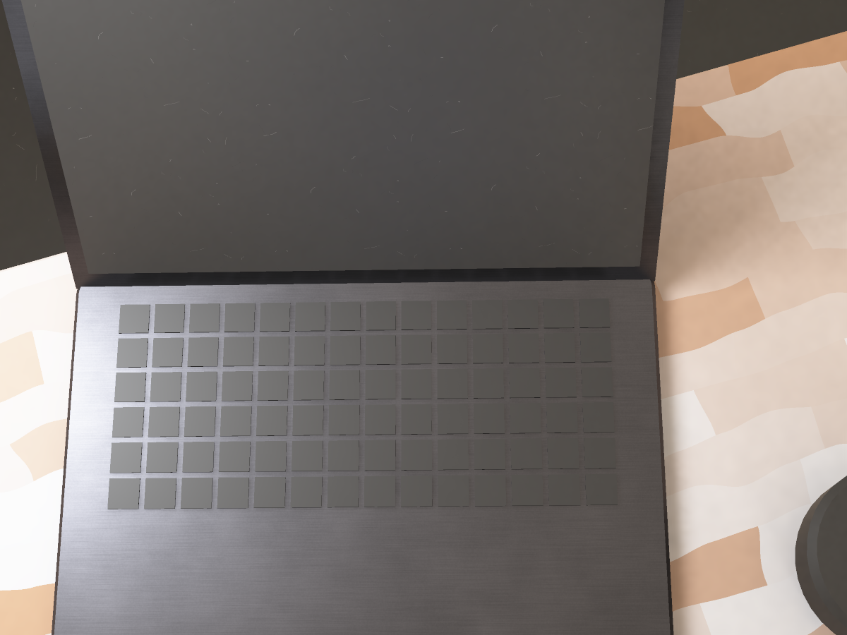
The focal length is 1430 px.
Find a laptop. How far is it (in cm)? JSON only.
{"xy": [359, 312], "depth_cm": 76.5}
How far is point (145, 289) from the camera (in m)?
0.775
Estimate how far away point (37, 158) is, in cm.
173.0
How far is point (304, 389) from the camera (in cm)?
75.4
